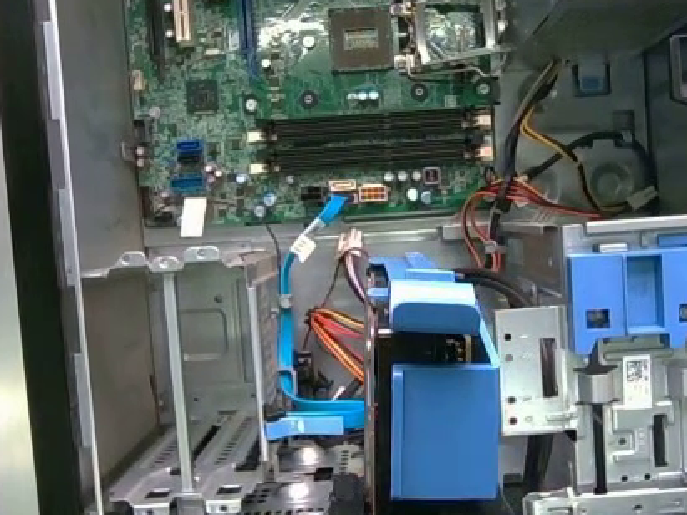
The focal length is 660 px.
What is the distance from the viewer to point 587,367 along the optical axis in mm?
304

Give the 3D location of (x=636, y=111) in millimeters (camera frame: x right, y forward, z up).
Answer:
(201, 443, 101)

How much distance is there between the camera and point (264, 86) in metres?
0.445

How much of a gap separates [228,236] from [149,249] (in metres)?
0.058

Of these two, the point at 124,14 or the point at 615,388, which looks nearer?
the point at 615,388

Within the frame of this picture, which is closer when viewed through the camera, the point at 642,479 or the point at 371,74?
the point at 642,479

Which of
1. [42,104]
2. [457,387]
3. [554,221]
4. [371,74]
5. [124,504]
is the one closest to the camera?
[457,387]

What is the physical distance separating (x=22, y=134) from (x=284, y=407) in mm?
194

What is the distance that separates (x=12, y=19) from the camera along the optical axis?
0.971 ft

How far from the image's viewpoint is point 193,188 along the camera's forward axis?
44.9 centimetres

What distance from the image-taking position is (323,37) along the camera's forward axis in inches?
17.38

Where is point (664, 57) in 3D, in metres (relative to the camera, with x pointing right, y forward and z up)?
(0.209, 0.416, 0.130)

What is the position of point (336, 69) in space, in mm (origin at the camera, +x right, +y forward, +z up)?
(-4, 439, 125)

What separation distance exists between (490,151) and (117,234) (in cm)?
24.2

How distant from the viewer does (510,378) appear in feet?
1.001

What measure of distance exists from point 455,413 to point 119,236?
1.118ft

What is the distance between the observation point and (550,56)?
409 mm

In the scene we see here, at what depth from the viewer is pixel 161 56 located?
1.458ft

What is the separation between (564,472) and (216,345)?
25.5 centimetres

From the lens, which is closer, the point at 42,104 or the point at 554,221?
the point at 42,104

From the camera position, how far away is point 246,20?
43.7 centimetres

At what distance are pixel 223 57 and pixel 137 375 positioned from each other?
217 millimetres

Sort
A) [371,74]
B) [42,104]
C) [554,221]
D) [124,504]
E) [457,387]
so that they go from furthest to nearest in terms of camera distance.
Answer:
[371,74] → [554,221] → [124,504] → [42,104] → [457,387]
